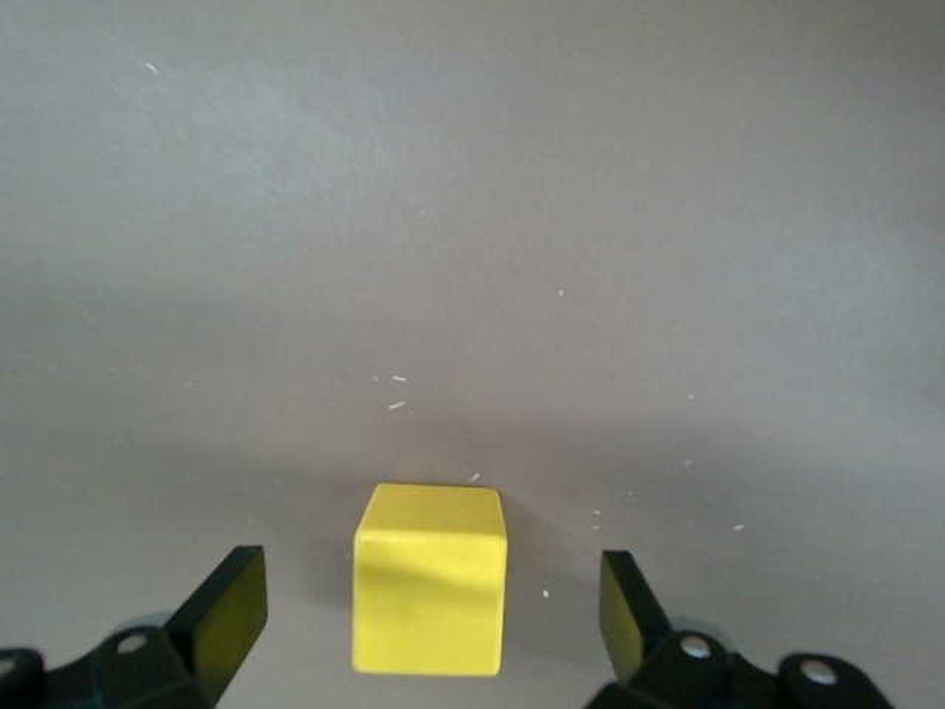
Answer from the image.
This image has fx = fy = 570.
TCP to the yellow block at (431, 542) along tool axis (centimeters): 1.7
